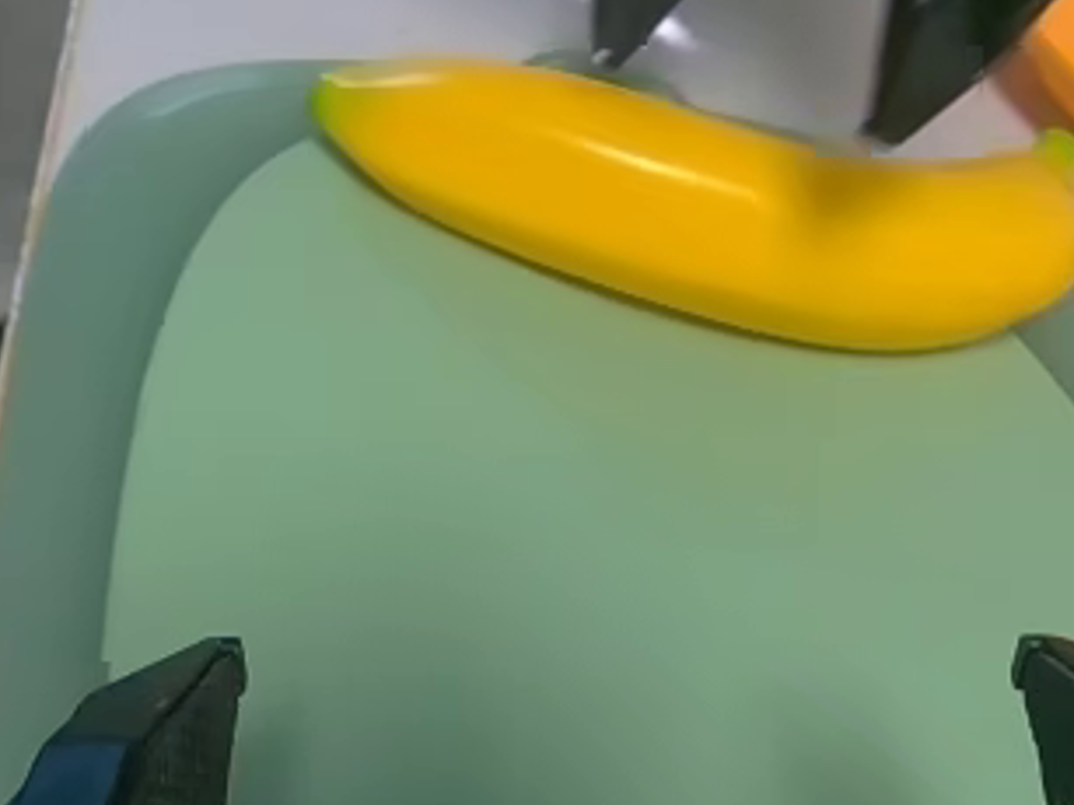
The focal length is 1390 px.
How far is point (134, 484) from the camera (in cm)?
20.2
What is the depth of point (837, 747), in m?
0.204
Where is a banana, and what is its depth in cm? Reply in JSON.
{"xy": [617, 187], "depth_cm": 23.9}
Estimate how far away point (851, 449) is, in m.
0.247
